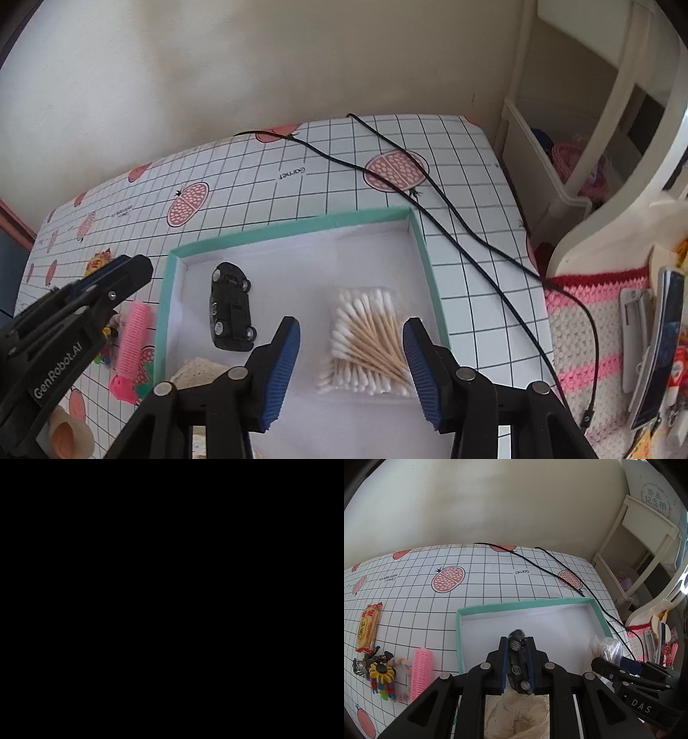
1. Looking at this photo, is the small black toy car near x=518, y=661 or the surface at x=457, y=508 farther from where the picture was taken?
The surface at x=457, y=508.
2. Has the pink hair roller near x=420, y=672 got more than 20 cm of space between it and the camera? Reply YES or NO.
NO.
3. How far off is the teal-rimmed white box near x=527, y=603 from whoever took this picture? No need to be exact.
18 cm.
